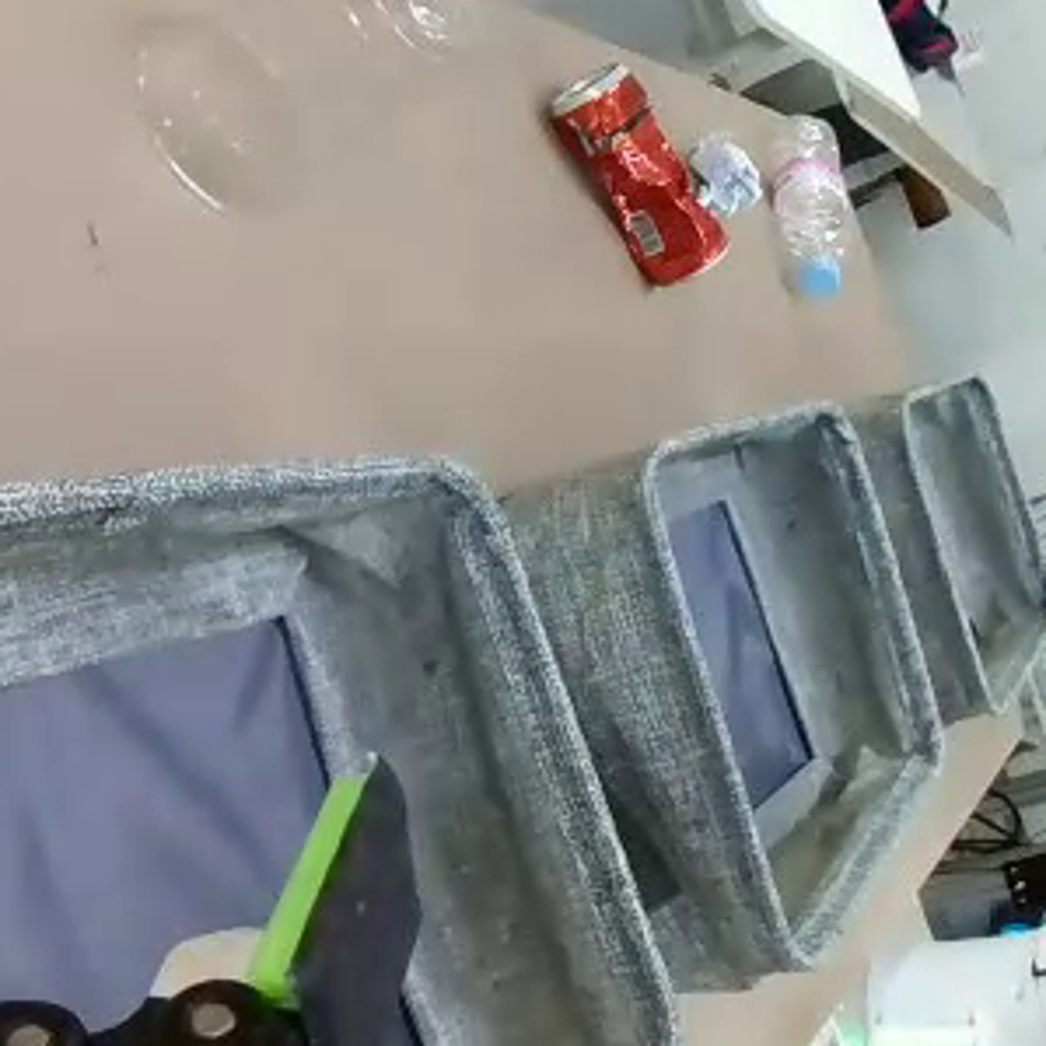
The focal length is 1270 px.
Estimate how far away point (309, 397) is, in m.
0.459
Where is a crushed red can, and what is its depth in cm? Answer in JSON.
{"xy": [610, 127], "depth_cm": 68.1}
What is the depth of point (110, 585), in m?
0.336
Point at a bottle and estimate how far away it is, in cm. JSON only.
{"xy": [802, 162], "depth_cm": 96.9}
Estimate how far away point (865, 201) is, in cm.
372.9
